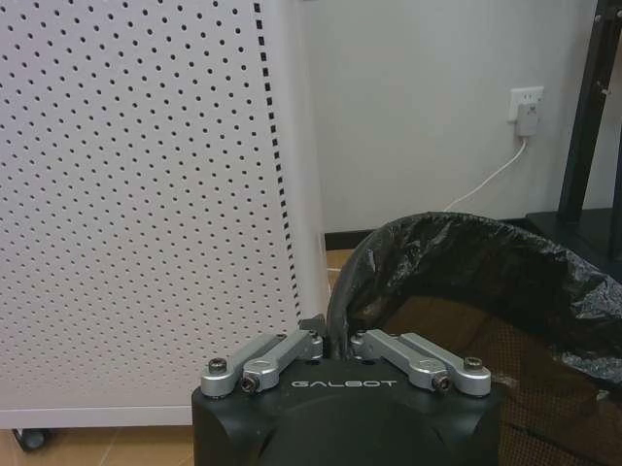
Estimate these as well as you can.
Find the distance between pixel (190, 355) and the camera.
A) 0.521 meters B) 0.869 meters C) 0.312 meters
A
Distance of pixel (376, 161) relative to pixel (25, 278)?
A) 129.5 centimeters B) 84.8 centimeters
B
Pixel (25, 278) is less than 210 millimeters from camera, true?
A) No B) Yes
A
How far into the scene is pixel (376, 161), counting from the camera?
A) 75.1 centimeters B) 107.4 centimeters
B
